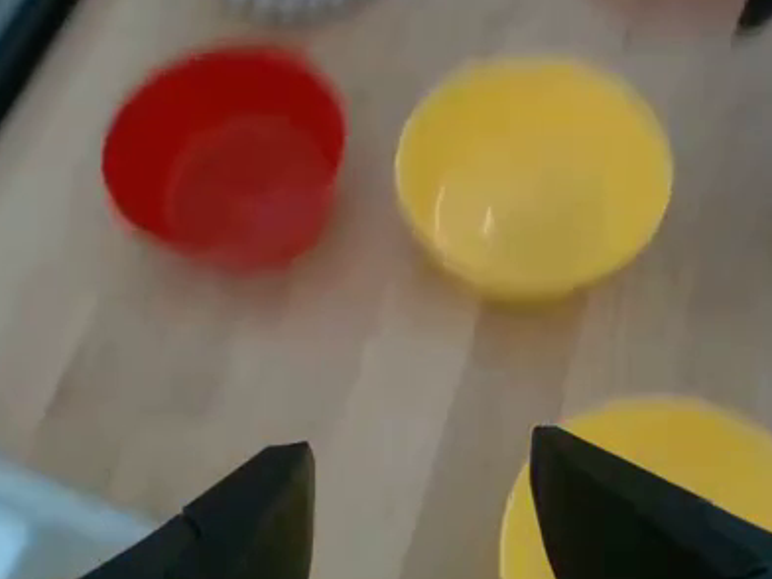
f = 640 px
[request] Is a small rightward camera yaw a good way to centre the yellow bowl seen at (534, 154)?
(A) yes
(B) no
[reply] A
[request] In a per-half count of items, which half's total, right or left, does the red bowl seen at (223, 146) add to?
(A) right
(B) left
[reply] B
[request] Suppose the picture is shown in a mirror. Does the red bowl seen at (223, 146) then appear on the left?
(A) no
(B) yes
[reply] A
